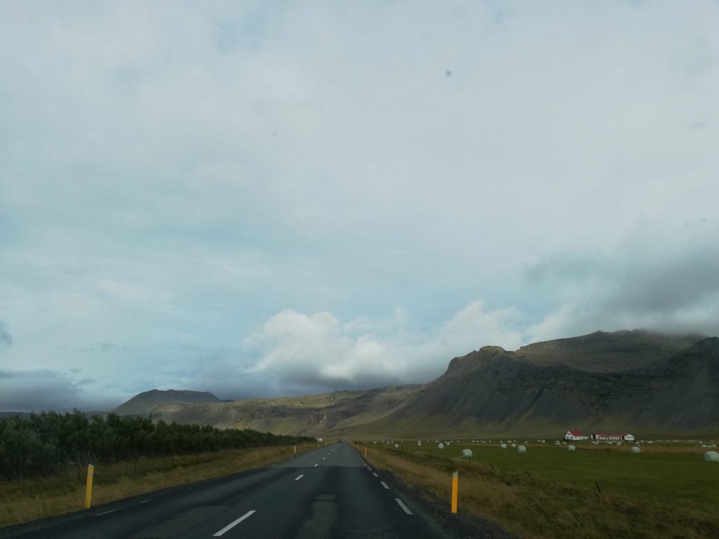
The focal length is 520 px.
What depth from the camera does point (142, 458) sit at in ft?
132

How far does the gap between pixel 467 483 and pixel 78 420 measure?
2719 cm

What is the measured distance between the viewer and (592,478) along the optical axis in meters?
31.0

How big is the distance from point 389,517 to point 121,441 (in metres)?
31.1

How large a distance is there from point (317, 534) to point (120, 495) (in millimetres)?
12109

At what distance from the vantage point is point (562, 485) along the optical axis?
86.0 feet

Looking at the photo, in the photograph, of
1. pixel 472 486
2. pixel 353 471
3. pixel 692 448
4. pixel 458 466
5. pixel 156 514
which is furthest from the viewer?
pixel 692 448

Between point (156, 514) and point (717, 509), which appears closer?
point (156, 514)

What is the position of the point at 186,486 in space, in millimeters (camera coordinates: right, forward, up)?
(-8249, 24922, -10323)

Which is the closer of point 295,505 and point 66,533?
point 66,533

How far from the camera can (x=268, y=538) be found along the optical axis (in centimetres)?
1200

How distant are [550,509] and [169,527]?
1227 cm

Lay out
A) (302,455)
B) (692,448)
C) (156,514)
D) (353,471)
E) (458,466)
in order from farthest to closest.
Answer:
(692,448) → (302,455) → (458,466) → (353,471) → (156,514)

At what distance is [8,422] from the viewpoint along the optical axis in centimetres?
2872

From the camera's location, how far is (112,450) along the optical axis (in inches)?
1480

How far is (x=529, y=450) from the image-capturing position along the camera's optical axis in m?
73.4

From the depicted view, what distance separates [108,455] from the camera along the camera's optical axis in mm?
36875

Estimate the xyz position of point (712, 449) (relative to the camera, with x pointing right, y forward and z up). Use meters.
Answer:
(47.78, 70.81, -24.39)

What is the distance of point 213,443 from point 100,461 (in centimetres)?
2593

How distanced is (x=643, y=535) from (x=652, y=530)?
139cm

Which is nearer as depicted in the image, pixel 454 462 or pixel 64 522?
pixel 64 522

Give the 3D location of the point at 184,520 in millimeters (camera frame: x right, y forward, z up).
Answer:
(-4865, 14523, -6971)

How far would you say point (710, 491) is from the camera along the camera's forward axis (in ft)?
81.8
